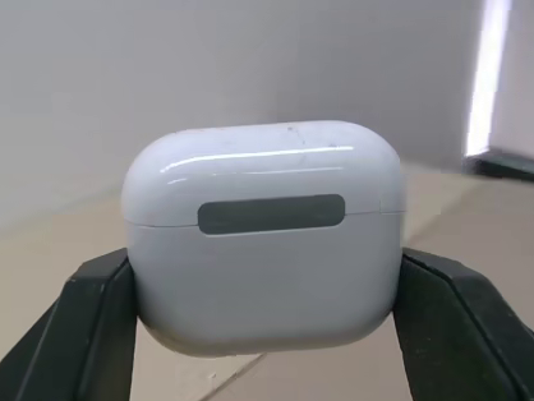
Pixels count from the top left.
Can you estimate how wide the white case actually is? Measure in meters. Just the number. 0.047
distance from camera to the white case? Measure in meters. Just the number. 0.084
